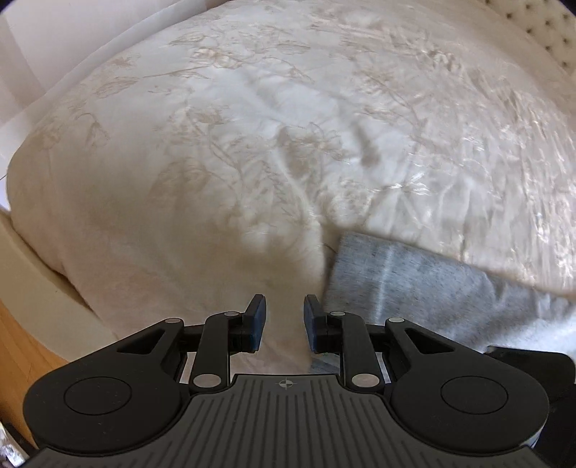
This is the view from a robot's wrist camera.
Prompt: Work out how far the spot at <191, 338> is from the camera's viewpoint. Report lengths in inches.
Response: Maybe 3.4 in.

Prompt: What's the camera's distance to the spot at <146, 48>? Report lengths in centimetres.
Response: The depth is 30.5 cm.

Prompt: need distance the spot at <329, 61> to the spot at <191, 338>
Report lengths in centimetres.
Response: Around 42.5 cm, point to point.

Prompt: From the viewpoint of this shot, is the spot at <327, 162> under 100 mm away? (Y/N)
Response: N.

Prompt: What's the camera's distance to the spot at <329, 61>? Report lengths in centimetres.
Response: Looks like 34.8 cm.

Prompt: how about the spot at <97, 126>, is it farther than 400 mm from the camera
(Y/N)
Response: N.

